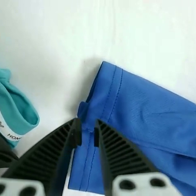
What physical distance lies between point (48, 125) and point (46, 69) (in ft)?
0.175

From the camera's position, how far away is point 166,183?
7.5cm

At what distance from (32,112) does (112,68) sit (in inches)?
3.25

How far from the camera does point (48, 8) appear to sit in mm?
155

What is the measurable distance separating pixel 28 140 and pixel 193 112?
0.149 m

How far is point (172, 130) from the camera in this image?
15.2 centimetres

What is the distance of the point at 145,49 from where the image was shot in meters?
0.161

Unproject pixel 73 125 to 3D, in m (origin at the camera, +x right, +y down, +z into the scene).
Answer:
(-0.016, 0.018, 0.120)

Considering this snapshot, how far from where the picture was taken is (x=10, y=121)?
152 mm

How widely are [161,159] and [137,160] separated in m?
0.078

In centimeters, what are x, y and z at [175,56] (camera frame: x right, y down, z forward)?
(6.5, -3.6, 16.2)

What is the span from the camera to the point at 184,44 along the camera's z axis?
0.525ft

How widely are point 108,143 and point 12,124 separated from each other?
0.305ft

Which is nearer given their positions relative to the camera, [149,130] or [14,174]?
[14,174]

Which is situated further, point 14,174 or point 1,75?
point 1,75

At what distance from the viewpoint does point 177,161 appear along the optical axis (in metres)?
0.162

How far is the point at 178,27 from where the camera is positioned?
0.158 m

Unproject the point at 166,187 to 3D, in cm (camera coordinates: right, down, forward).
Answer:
(2.6, 3.4, 7.3)

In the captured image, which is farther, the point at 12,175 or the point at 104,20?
the point at 104,20

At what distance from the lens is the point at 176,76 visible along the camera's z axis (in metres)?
0.166

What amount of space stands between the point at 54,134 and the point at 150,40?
4.39 inches
